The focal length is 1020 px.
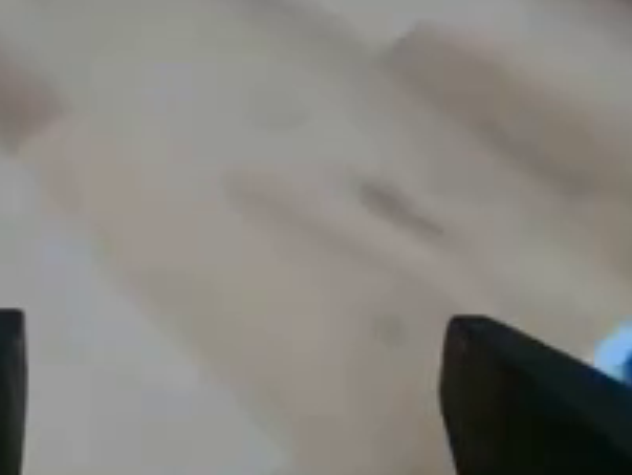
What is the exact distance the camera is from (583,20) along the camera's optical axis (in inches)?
15.35

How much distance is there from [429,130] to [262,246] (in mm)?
75

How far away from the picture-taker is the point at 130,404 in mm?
286

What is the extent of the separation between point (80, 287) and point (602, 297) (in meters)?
0.154

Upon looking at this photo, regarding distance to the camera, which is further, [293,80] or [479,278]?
[293,80]

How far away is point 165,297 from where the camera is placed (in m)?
0.309

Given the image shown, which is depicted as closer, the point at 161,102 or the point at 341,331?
the point at 341,331

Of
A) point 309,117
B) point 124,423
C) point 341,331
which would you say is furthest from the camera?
point 309,117

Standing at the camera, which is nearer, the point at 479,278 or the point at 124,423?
the point at 124,423

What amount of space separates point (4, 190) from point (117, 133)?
1.76 inches

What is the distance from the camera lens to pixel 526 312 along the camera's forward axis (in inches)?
12.22

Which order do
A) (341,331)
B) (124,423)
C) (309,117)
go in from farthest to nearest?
(309,117), (341,331), (124,423)

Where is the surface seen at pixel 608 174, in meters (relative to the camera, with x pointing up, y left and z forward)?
(0.021, -0.091, 0.344)

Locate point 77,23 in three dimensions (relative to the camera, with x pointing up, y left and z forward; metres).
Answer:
(0.084, 0.093, 0.386)

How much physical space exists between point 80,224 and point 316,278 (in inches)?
3.08

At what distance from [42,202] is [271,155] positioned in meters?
0.079

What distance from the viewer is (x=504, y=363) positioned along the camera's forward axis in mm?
97

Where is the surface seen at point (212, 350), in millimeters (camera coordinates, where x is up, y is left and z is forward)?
(-33, 31, 297)

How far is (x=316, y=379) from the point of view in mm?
293

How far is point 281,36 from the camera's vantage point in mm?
384

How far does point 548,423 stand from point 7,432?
0.155 feet

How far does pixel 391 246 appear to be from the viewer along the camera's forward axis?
32.3 cm

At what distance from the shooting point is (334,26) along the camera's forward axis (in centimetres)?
38.8
